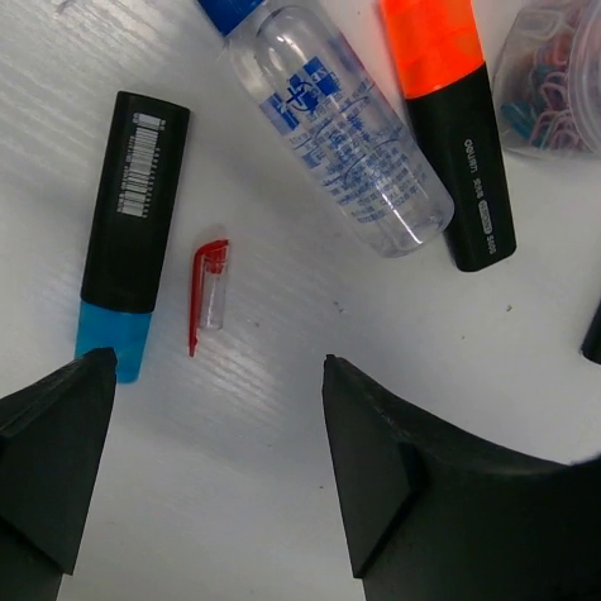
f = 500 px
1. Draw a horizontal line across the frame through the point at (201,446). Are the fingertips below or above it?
In the frame, the fingertips are above the point at (201,446).
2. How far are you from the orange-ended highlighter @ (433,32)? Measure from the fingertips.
Estimated at 4.8 in.
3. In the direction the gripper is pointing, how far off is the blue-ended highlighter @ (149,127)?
About 2.4 in.
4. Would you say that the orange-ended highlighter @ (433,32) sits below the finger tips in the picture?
No.
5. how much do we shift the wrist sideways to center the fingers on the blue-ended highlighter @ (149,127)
0.8 in left, roughly.
